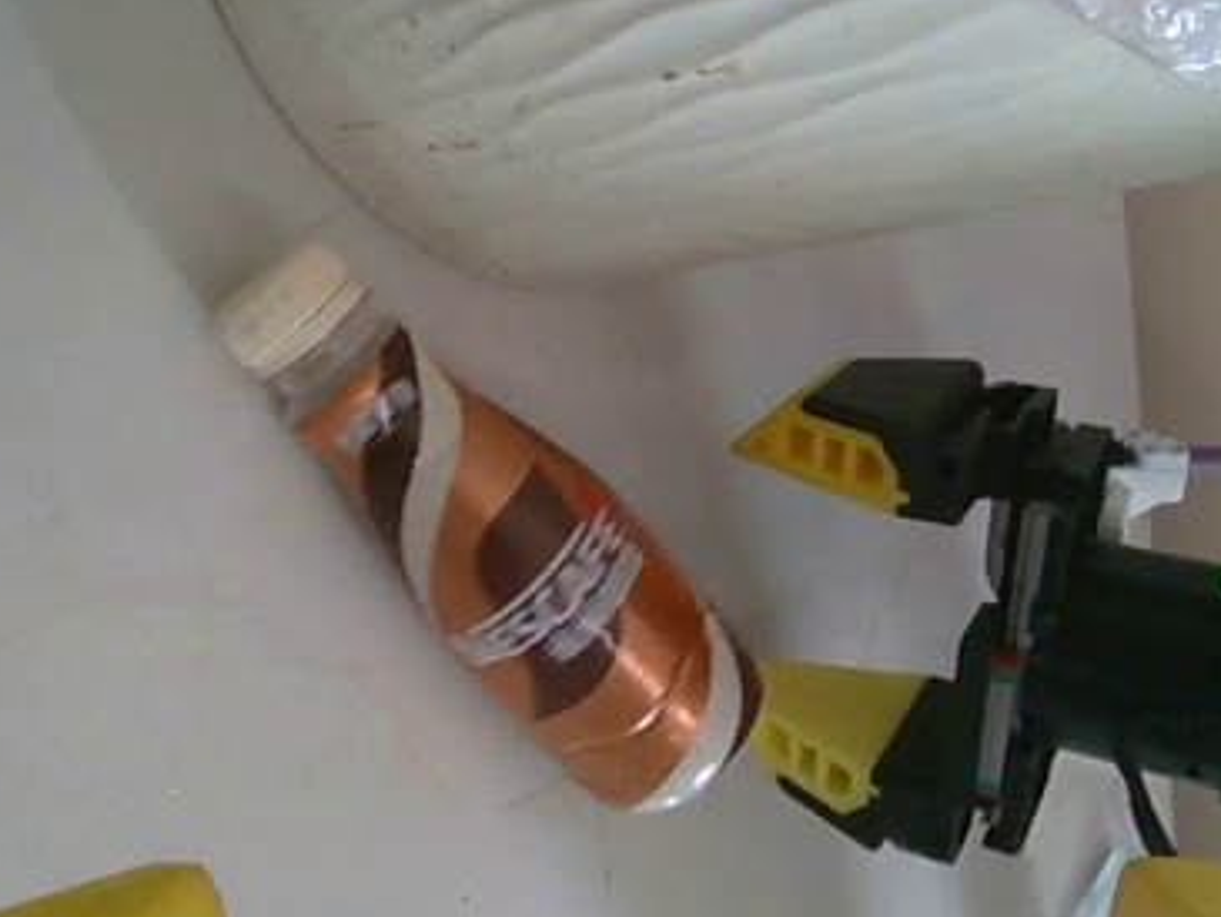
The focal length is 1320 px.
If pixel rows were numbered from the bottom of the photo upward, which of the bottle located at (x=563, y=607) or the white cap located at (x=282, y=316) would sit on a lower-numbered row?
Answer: the bottle
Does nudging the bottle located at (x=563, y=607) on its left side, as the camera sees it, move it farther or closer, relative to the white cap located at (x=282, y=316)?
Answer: farther
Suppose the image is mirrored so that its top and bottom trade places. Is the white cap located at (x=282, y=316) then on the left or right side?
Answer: left
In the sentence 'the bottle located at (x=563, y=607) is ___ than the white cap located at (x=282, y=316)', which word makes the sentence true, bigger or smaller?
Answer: bigger
